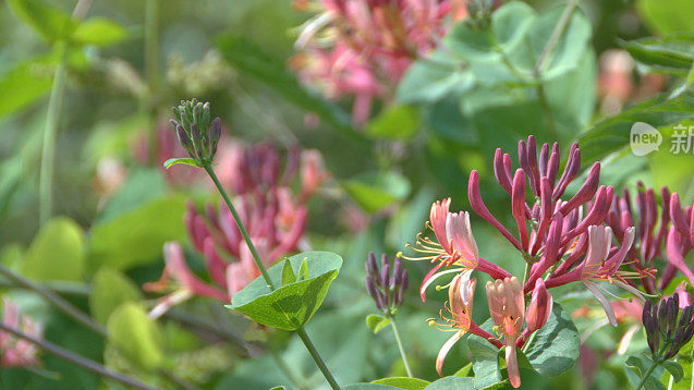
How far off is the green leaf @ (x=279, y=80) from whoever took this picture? Its depth is about 0.521 m.
